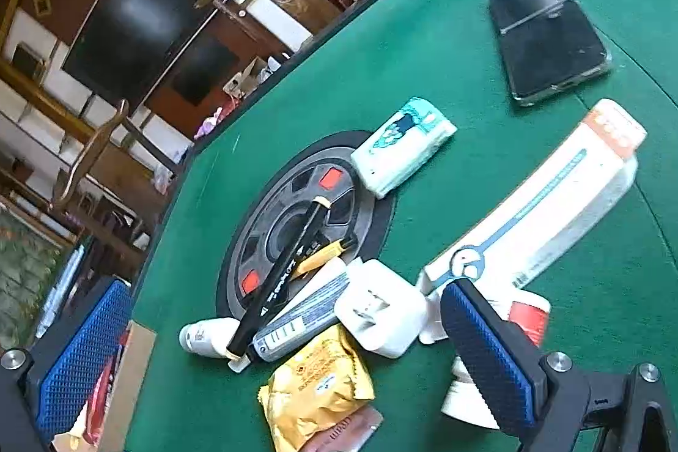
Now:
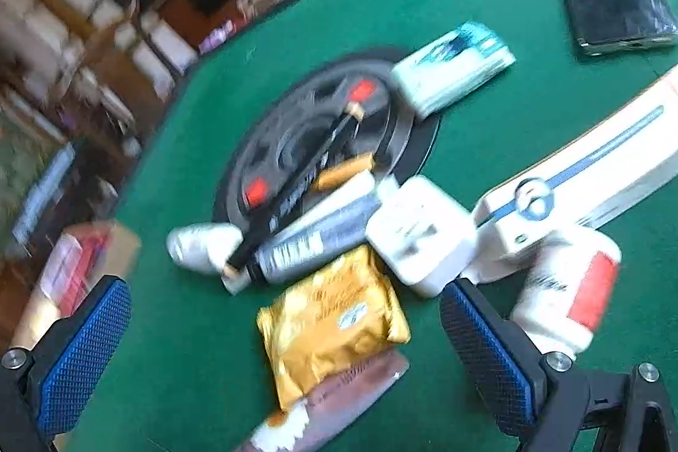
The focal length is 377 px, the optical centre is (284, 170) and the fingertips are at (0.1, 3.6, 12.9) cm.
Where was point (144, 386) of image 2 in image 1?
out of view
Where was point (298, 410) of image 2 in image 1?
out of view
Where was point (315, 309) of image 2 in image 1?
[298, 381]
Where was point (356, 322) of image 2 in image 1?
[328, 389]
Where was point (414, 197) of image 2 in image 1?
[368, 278]
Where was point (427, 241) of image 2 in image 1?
[382, 315]
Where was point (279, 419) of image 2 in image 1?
out of view
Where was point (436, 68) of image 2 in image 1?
[387, 151]
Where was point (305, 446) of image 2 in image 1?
out of view
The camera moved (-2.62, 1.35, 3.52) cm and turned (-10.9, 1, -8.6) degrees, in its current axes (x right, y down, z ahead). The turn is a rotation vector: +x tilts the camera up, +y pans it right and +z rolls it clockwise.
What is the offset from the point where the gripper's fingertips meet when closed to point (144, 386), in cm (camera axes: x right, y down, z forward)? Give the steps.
In image 1: out of view, so can't triangulate
Estimated depth ≈ 26.7 cm
Right of the camera ≈ -11.9 cm
Down from the camera ≈ 18.5 cm
From the fingertips = (right, down, depth) − fingertips = (-11.9, 18.5, 26.7) − (0.1, 3.6, 12.9) = (-12.0, 14.9, 13.8) cm
Between the fingers? no
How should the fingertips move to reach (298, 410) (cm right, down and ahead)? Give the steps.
In image 1: out of view, so can't triangulate
Estimated depth ≈ 15.8 cm
Right of the camera ≈ 0.7 cm
Down from the camera ≈ 11.8 cm
From the fingertips = (right, down, depth) − fingertips = (0.7, 11.8, 15.8) − (0.1, 3.6, 12.9) = (0.6, 8.2, 2.9) cm
Between the fingers? no
